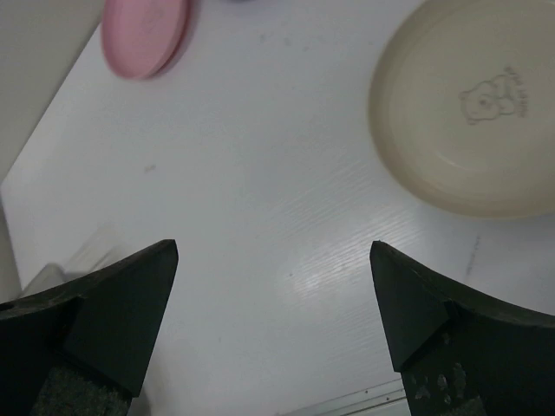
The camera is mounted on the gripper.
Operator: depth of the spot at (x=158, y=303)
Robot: roughly 12.9 centimeters
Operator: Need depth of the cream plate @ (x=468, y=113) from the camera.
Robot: roughly 28.6 centimeters
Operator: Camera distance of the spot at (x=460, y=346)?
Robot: roughly 7.3 centimeters
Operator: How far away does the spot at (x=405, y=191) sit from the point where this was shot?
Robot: roughly 31.7 centimeters
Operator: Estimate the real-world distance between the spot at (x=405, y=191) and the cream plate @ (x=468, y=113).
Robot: roughly 8.4 centimeters
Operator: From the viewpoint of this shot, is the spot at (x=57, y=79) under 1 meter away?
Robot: yes
